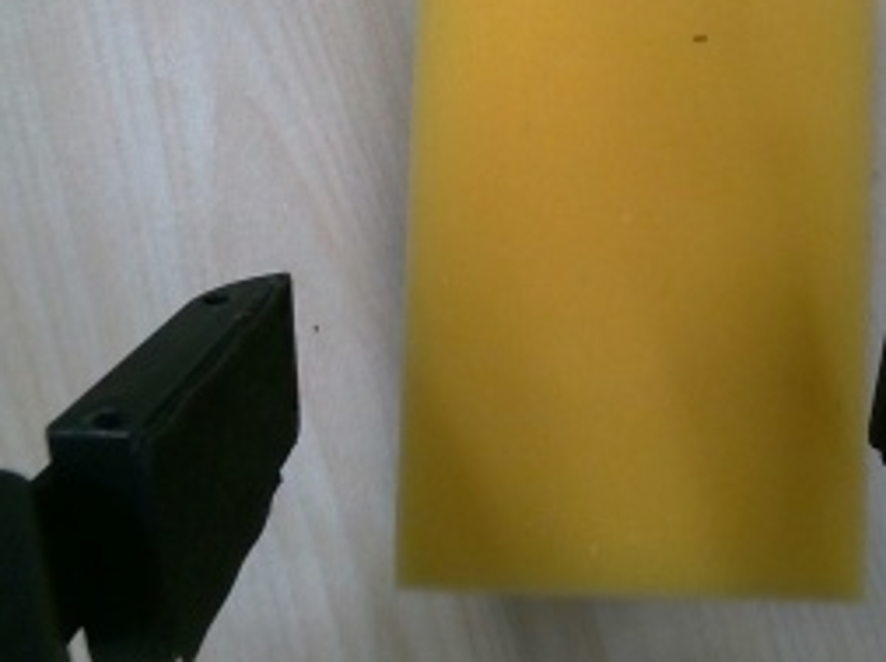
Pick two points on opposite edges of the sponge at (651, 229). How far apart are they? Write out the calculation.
Actual size ≈ 7.1 cm
Edges: (409, 224), (865, 234)
Apparent size = √((865 - 409)² + (234 - 224)²) = 456 px
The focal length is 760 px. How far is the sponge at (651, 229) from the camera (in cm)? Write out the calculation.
Distance from the camera = focal length × actual size / apparent size = 760 × 7.1 / 456 = 11.8 cm
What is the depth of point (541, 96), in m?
0.117
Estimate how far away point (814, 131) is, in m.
0.118
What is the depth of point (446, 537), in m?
0.120
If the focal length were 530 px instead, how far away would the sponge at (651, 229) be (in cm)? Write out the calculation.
Distance from the camera = focal length × actual size / apparent size = 530 × 7.1 / 456 = 8.3 cm
